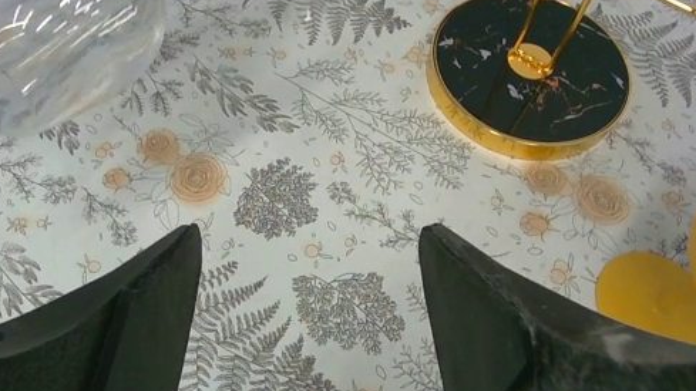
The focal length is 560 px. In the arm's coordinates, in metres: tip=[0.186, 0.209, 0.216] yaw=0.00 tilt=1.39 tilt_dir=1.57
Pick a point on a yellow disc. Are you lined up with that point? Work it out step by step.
Yellow disc: pixel (645, 290)
Going straight down, the gripper lands at: (313, 373)
Error right in the picture ≈ 0.217 m
Error up in the picture ≈ 0.051 m
Picture right, in the arm's axes = (cos(yaw), sin(yaw)) = (cos(0.00), sin(0.00)) = (1.000, 0.000)
Picture up, in the arm's axes = (-sin(yaw), cos(yaw)) = (0.000, 1.000)
Move = error right × picture right + error up × picture up = 0.217 × (1.000, 0.000) + 0.051 × (0.000, 1.000) = (0.217, 0.051) m
New position = tip + move = (0.186, 0.209) + (0.217, 0.051) = (0.403, 0.260) m
Length of the move = √(0.217² + 0.051²) = 0.223 m
Lined up (within 0.02 m)? 0.223 ≥ 0.02, so no
